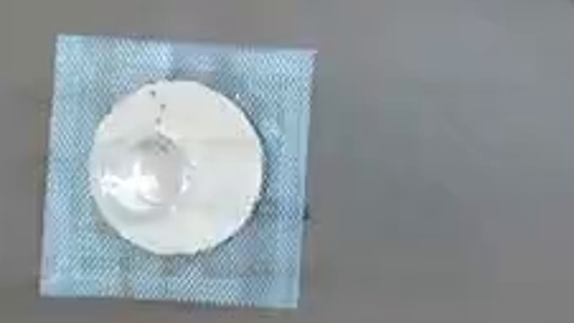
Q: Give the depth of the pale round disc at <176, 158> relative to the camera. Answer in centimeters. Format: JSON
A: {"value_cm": 46.9}
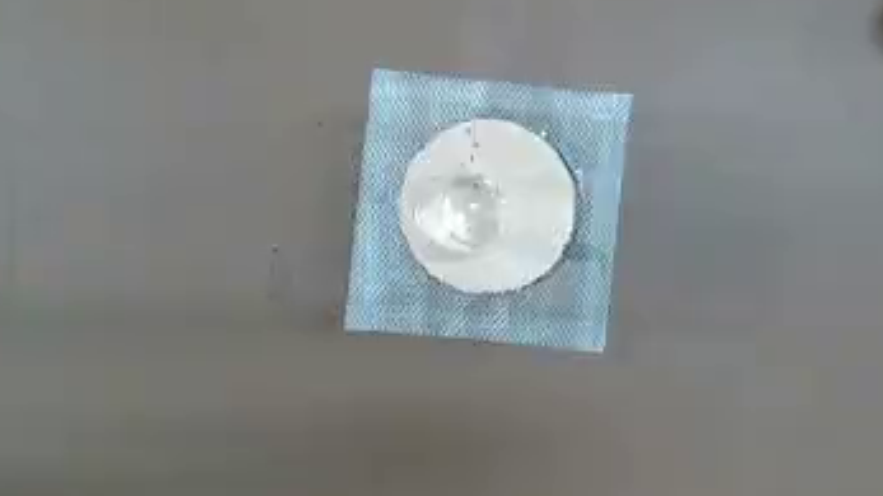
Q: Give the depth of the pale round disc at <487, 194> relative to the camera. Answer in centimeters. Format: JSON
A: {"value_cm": 46.5}
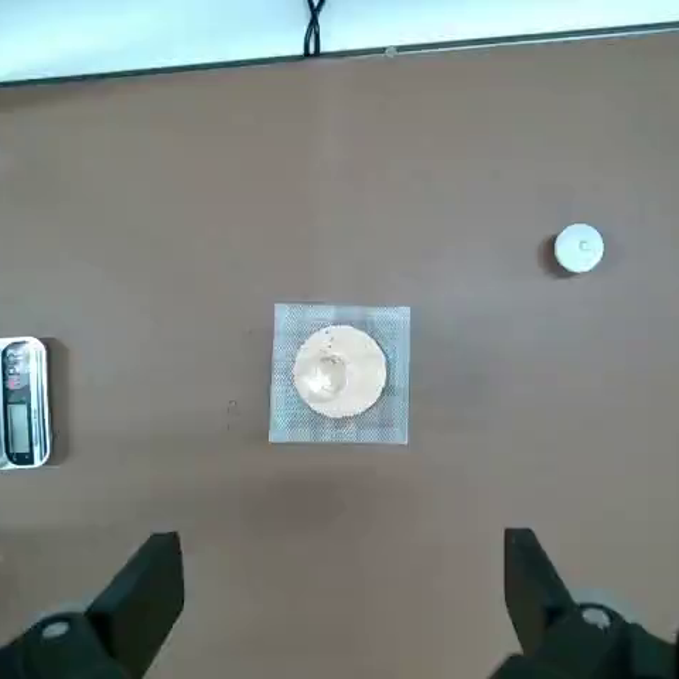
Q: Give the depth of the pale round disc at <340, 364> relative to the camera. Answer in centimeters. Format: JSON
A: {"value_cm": 49.1}
